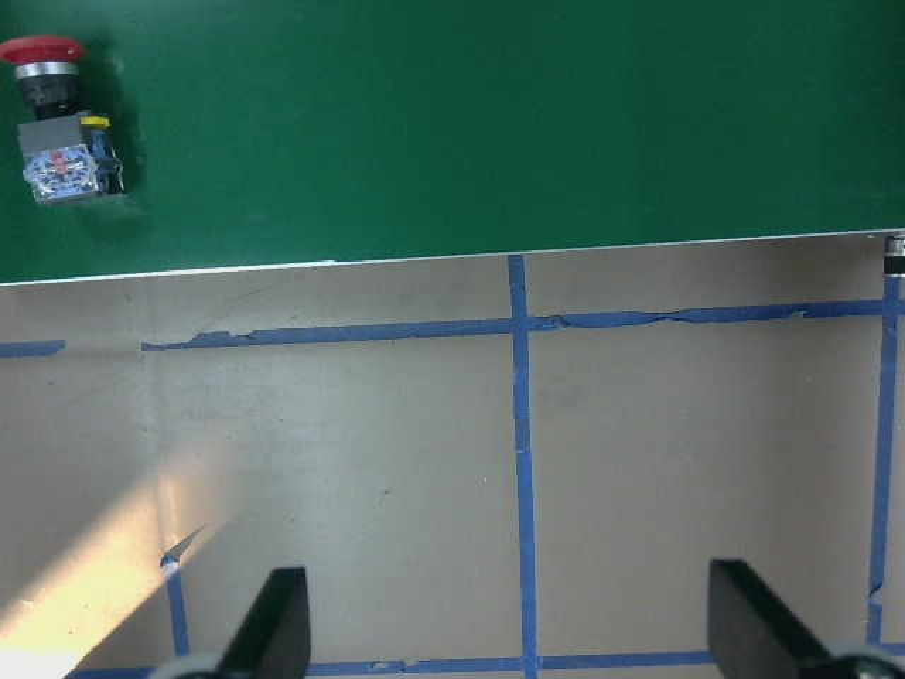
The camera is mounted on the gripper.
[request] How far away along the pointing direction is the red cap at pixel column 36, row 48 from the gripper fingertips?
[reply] 182 millimetres
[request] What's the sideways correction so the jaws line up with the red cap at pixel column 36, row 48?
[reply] left: 219 millimetres
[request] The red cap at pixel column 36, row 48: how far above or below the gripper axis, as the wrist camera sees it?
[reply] up: 182 millimetres
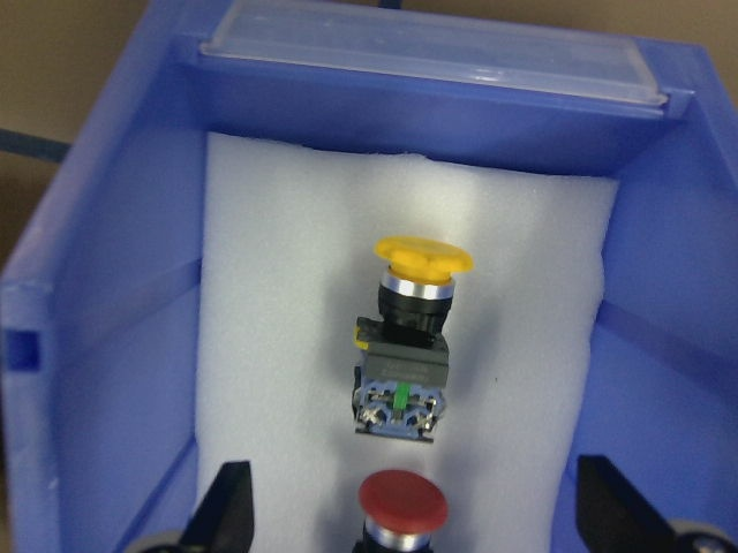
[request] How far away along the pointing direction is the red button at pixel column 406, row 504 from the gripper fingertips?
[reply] 59 millimetres
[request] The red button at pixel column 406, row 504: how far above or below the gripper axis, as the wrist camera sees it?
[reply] down: 44 millimetres
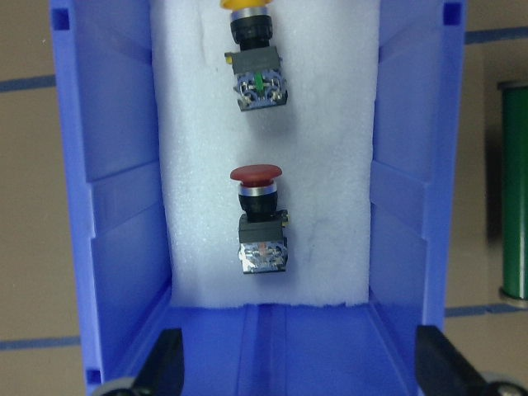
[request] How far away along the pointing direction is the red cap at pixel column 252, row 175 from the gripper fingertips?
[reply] 116 millimetres
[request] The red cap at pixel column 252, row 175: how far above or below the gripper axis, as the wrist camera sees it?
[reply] up: 62 millimetres
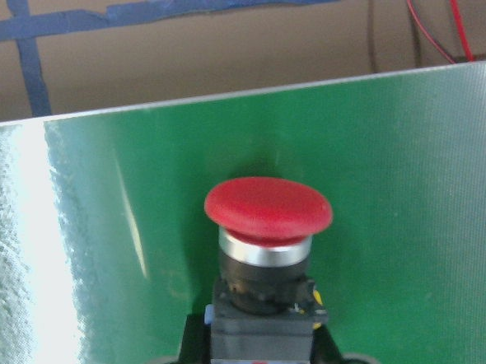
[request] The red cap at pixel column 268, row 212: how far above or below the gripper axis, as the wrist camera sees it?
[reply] up: 57 millimetres
